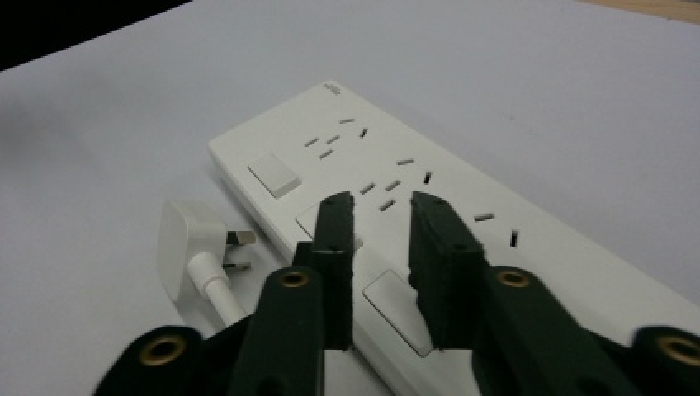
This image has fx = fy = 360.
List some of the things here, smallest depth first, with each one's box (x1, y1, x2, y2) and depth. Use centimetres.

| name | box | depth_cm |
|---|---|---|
| white power plug | [157, 201, 246, 327] | 13.2 |
| white power strip | [210, 81, 700, 396] | 18.0 |

